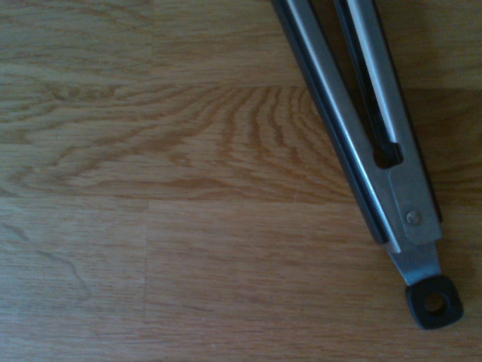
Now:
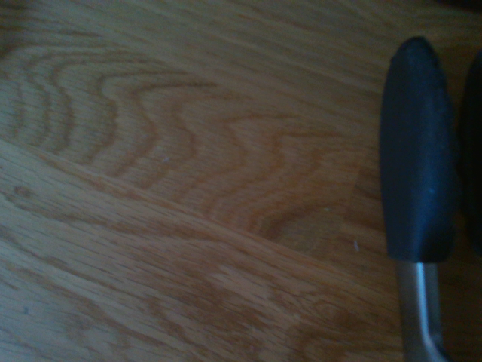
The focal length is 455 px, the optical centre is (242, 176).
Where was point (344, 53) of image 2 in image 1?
out of view
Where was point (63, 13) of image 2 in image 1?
out of view
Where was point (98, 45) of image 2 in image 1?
out of view
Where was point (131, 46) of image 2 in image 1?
out of view
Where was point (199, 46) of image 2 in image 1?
out of view
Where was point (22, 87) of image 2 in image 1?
out of view
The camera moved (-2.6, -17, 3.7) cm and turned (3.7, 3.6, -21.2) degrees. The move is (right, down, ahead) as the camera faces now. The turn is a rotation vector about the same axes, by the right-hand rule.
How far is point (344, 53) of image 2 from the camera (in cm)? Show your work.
Match in image 1: out of view, so can't triangulate
Depth by eye ≈ 18.5 cm
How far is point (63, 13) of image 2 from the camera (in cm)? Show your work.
Match in image 1: out of view, so can't triangulate
Depth by eye ≈ 18.0 cm
